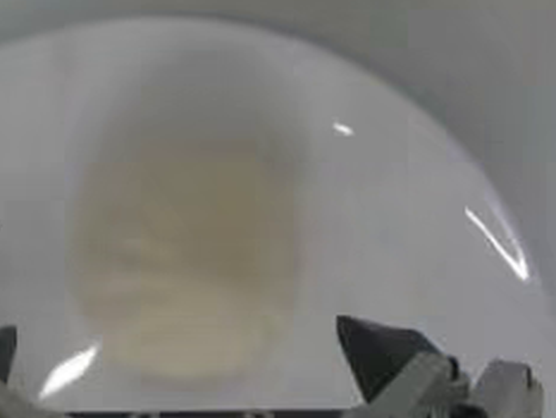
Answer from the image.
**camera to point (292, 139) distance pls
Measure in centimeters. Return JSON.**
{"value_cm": 28.3}

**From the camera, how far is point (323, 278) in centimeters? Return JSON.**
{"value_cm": 30.2}

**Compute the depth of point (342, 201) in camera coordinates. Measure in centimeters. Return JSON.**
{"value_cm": 29.6}

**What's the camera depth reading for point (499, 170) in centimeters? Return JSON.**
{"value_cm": 33.9}

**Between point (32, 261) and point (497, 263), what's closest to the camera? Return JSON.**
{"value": "point (32, 261)"}

